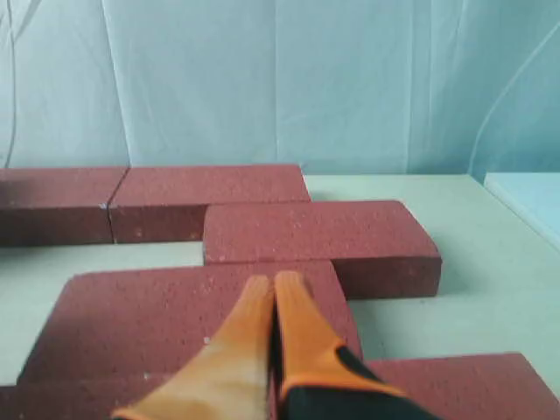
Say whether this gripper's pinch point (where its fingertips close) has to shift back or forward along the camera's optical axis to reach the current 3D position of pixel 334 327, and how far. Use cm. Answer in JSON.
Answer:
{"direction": "forward", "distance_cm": 21.2}

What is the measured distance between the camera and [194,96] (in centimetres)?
69.4

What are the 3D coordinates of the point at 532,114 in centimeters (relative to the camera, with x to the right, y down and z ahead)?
(42.9, -13.2, 73.7)

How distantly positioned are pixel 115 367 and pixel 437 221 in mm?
444

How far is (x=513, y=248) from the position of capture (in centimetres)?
53.4

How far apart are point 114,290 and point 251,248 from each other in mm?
130

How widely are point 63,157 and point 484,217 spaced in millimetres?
665

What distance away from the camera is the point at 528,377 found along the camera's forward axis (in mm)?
277

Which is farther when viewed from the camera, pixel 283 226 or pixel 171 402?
pixel 283 226

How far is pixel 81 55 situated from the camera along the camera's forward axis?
663 mm

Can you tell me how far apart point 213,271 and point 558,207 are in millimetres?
495

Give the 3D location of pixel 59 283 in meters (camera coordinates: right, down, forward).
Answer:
(-0.229, 0.095, 0.454)

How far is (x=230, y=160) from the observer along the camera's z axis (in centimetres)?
74.2

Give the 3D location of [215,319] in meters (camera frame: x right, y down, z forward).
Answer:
(-0.049, 0.100, 0.337)

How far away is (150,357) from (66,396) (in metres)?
0.058

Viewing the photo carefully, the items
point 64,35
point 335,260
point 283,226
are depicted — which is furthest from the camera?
point 64,35

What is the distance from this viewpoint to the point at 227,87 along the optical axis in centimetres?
69.0

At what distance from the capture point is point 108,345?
31.3 cm

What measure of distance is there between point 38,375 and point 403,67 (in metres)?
0.630

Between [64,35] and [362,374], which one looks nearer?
[362,374]

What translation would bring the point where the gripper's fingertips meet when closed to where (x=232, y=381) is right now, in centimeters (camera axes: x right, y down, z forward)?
(-0.7, -0.2, -5.2)

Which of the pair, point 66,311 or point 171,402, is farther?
point 66,311

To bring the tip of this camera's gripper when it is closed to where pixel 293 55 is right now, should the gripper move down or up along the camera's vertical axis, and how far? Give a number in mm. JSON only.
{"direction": "up", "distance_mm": 245}

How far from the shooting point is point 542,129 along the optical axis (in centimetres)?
74.9

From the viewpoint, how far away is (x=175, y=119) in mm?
708

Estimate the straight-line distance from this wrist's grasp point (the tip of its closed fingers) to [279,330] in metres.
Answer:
0.027

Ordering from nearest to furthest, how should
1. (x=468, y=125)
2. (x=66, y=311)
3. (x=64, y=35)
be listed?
(x=66, y=311) < (x=64, y=35) < (x=468, y=125)
